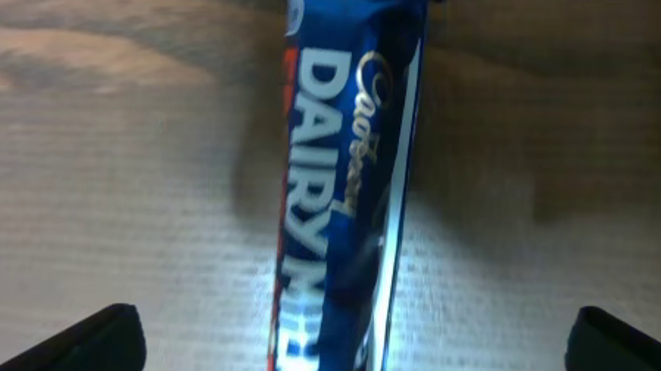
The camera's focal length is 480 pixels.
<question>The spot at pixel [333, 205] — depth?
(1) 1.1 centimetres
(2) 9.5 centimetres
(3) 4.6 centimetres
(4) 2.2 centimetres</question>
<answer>(2) 9.5 centimetres</answer>
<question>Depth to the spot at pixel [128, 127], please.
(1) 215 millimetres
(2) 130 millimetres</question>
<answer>(2) 130 millimetres</answer>
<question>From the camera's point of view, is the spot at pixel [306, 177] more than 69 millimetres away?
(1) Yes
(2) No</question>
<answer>(1) Yes</answer>
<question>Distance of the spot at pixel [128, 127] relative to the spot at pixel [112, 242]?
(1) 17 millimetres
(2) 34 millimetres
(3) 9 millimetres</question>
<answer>(2) 34 millimetres</answer>
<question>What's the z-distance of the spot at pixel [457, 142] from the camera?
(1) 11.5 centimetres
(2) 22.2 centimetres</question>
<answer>(1) 11.5 centimetres</answer>
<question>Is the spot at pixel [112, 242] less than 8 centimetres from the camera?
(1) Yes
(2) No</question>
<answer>(2) No</answer>
